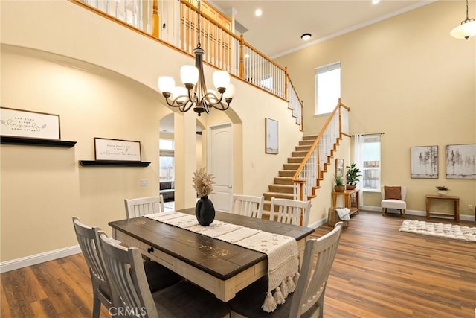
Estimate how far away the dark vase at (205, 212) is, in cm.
200.8
